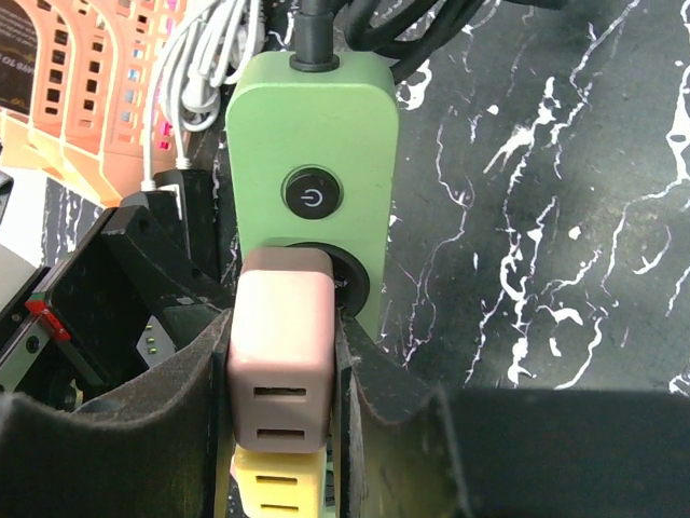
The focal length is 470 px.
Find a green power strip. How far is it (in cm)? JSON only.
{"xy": [311, 121], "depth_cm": 11.3}
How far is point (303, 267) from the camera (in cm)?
12.8
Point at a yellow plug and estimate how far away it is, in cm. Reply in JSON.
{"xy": [279, 477], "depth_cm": 13.8}
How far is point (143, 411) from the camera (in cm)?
7.2
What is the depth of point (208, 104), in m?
0.424
